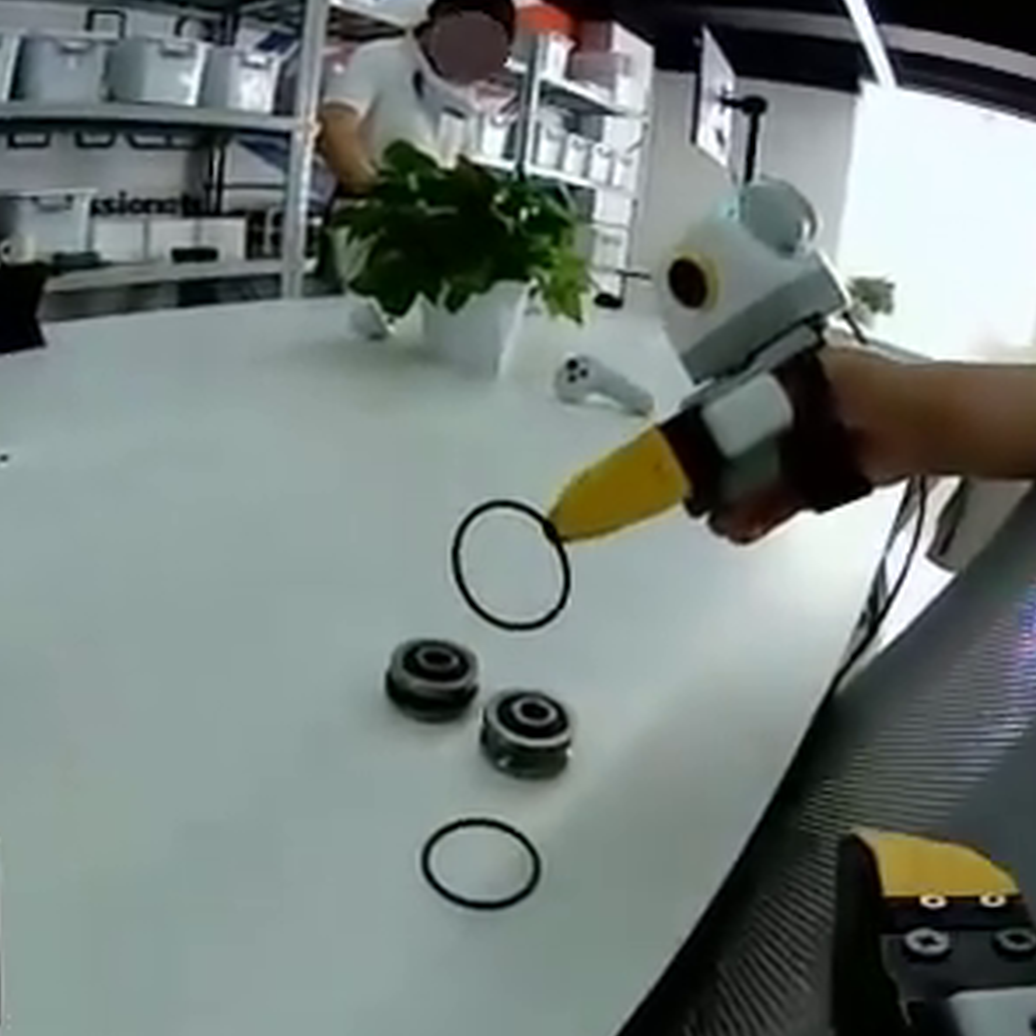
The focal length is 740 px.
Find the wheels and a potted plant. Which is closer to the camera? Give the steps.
Wheels: at (428, 673), depth ~ 33.0 cm
Potted plant: at (460, 253), depth ~ 92.1 cm
Compare the depths: 33.0 < 92.1
Answer: wheels
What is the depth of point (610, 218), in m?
4.61
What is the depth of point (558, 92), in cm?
386.6
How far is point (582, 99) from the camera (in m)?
4.04
